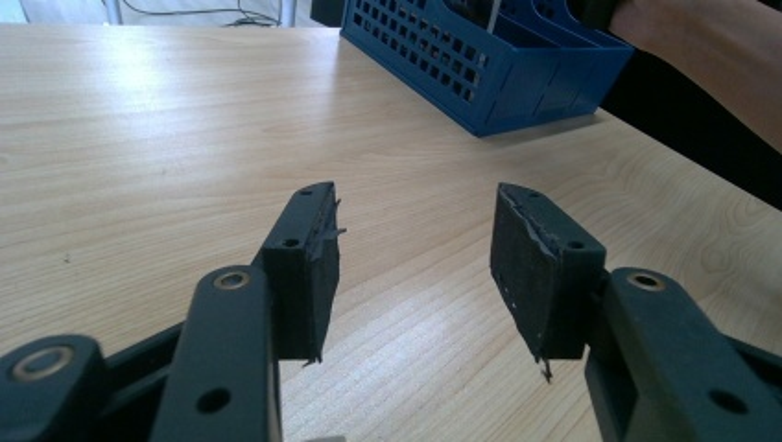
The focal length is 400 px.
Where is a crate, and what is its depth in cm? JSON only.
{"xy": [519, 78], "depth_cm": 37.4}
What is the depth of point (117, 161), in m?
0.25
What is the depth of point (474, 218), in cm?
29.9
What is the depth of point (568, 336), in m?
0.08
